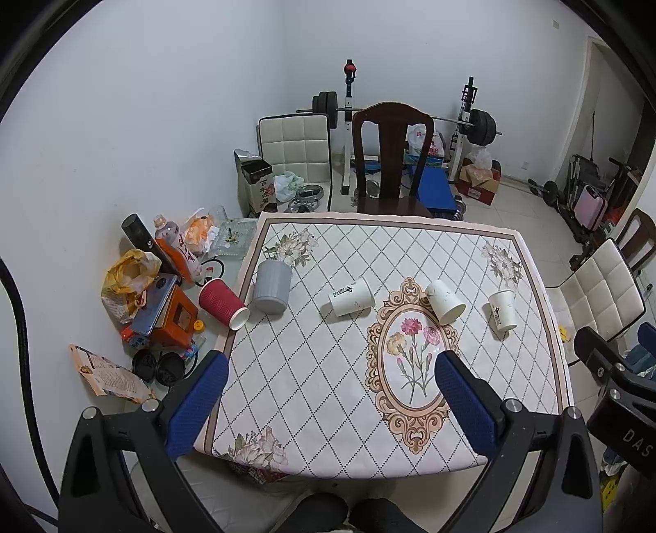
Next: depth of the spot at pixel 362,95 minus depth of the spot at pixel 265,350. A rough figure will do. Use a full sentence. The additional distance from the camera to the spot at pixel 362,95, beyond the spot at pixel 265,350, is 1.3 metres.
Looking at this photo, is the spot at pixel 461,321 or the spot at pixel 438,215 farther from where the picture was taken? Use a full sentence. Comparing the spot at pixel 438,215 and the spot at pixel 461,321, the more distant object is the spot at pixel 438,215.
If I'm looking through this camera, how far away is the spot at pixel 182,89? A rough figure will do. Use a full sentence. The range from the camera to the spot at pixel 182,89 is 0.6 metres.
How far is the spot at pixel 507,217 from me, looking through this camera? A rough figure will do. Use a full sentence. Seen from the camera, the spot at pixel 507,217 lies at a depth of 1.9 metres.
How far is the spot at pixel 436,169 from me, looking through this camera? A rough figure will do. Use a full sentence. The camera depth at the spot at pixel 436,169 is 1.9 metres.
